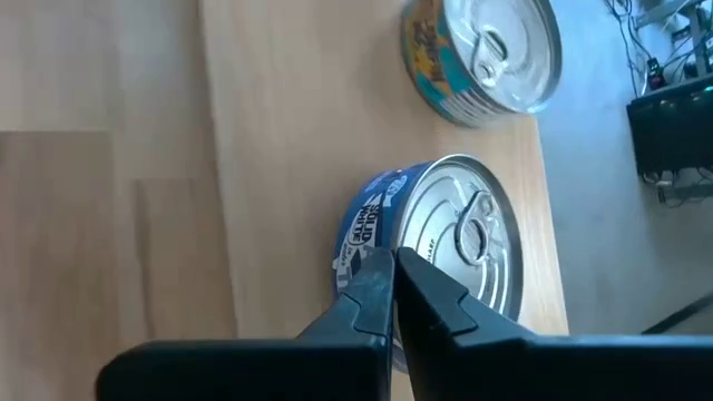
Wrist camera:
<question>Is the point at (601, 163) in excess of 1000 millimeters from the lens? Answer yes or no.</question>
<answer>yes</answer>
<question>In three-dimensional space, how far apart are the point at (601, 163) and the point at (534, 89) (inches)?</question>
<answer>86.4 inches</answer>
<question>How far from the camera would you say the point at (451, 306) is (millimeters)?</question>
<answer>69 millimeters</answer>
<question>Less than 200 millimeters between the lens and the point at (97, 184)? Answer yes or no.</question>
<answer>yes</answer>
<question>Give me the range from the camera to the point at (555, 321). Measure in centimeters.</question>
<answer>22.1 centimeters</answer>
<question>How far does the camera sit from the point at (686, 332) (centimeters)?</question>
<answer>232.3 centimeters</answer>
